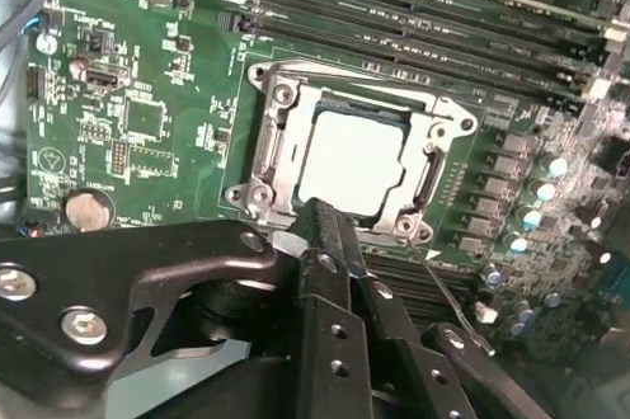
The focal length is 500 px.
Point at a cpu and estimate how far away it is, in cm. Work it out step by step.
Position in the image: (352, 163)
Opposite edges: (306, 151), (401, 177)
Span in pixels = √((401 - 306)² + (177 - 151)²) = 98 px
True span ≈ 4.5 cm
Distance = focal length × true span / span in pixels = 500 × 4.5 / 98 = 23.0 cm
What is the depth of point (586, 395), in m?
0.24
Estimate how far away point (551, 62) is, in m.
0.21
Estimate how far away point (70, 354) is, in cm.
6.5
